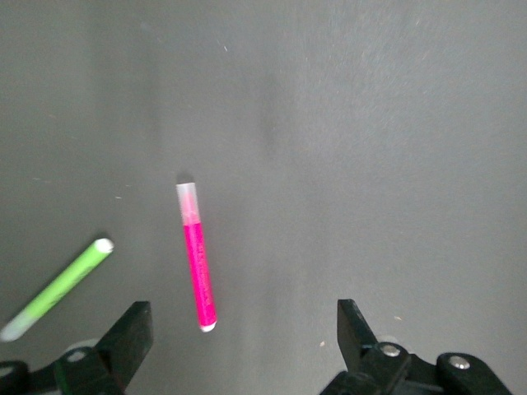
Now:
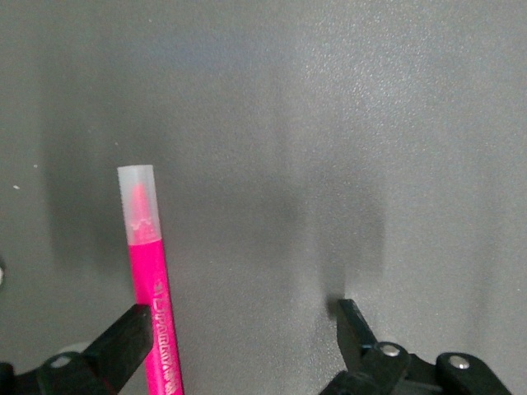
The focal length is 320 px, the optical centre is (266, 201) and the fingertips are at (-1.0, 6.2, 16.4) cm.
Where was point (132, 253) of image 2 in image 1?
[184, 231]
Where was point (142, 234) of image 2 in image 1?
[191, 219]
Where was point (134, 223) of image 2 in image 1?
[187, 213]
